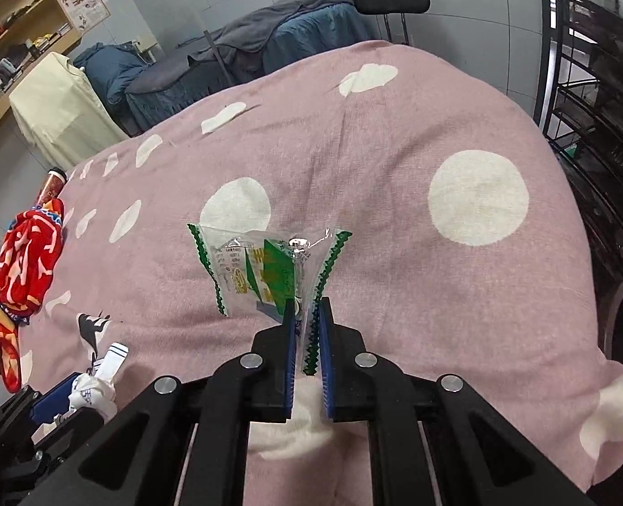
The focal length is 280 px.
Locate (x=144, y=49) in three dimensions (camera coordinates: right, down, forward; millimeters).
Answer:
(-1603, -1928, 1767)

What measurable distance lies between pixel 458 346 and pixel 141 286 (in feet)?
0.822

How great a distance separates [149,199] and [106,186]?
0.865ft

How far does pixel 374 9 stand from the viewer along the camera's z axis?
0.762 metres

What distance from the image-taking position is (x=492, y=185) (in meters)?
0.143

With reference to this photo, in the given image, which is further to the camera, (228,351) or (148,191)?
(148,191)

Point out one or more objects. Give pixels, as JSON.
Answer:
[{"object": "red patterned bag", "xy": [26, 272]}, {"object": "can", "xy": [53, 184]}, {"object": "white wrapper", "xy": [98, 388]}]

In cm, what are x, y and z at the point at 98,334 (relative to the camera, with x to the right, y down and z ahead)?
(-18.0, 7.2, 17.7)

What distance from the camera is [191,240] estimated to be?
23.3 centimetres

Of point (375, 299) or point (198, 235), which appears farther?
point (375, 299)

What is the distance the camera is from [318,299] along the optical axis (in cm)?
11.5

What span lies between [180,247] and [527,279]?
0.261m

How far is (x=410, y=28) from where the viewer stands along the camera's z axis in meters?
0.827

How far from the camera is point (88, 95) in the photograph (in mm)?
949

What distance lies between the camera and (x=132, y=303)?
213mm

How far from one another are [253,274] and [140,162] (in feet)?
1.416

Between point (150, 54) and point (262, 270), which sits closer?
point (262, 270)

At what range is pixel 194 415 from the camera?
0.215 ft
